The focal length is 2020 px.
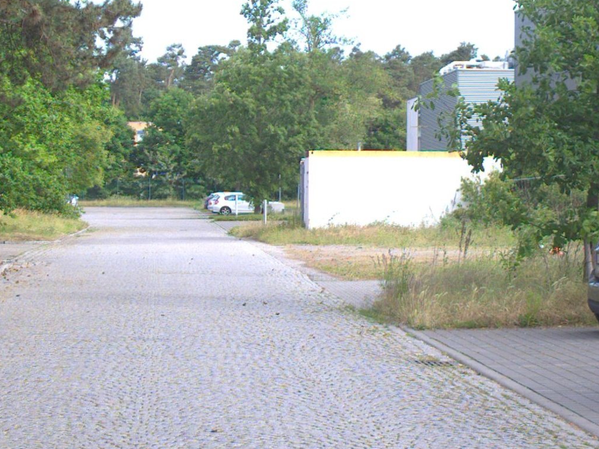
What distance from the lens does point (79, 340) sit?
2065 centimetres

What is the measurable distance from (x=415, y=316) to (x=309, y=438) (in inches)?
512

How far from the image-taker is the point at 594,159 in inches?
991

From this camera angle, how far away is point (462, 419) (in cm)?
1420

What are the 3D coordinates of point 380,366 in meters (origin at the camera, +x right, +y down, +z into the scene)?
(0.74, 1.29, 18.52)

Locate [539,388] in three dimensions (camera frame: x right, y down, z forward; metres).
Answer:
(2.02, 1.37, 17.12)

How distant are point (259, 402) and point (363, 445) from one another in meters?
2.59

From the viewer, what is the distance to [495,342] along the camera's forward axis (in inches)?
872

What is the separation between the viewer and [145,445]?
11974 millimetres

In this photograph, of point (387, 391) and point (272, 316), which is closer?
point (387, 391)

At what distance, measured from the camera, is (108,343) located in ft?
67.0

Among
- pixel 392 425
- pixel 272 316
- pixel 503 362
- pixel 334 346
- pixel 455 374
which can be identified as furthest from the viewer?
pixel 272 316

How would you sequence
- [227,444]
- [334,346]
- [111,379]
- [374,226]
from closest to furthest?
1. [227,444]
2. [111,379]
3. [334,346]
4. [374,226]

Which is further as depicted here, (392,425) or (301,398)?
(301,398)

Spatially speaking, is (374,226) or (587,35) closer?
(587,35)

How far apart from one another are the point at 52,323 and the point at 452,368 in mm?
6248

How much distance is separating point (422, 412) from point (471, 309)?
10198 mm

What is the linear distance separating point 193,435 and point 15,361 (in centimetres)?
599

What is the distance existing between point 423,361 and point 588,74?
7.28 m

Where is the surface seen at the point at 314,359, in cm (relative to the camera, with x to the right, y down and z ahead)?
(15, 127, 1920)

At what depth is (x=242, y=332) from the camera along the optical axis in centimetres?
2228

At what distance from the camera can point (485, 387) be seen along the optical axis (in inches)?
663

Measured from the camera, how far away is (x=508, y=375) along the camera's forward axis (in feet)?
60.2
